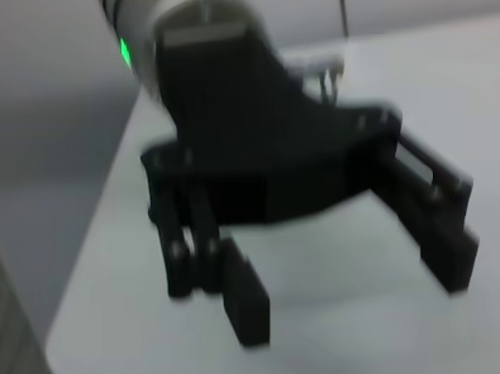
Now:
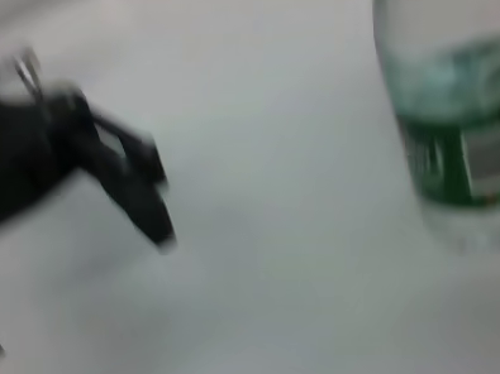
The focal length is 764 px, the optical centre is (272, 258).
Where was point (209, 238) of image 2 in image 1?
[422, 298]
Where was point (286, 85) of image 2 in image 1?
out of view
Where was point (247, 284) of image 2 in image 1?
[459, 355]
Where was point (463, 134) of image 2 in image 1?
out of view
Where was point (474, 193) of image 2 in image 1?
out of view
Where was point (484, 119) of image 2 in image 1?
out of view
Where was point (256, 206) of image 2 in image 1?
[480, 282]
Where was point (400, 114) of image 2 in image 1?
out of view
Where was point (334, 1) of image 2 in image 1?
out of view
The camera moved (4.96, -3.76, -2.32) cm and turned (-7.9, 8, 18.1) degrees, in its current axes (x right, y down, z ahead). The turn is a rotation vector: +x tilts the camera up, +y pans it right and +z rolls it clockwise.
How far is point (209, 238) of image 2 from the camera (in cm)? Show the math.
Match in image 1: (422, 298)
Lens distortion: small
Corrected for the turn = (422, 298) rotated by (7.9, -8, -18.1) degrees = (304, 163)
Shift in x = 304 - 209 = 95 px
Pixels from centre = 304 - 272 = 32 px
Depth = (focal length * move right - pixels from centre * move ahead) / shift = (764 * 4.96 - 32 * (-2.32)) / 95 = (3789.44 - (-74.24)) / 95 = 3863.68 / 95 = 40.7 cm
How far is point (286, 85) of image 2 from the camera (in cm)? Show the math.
Match in image 1: out of view, so can't triangulate
Depth: about 48.8 cm
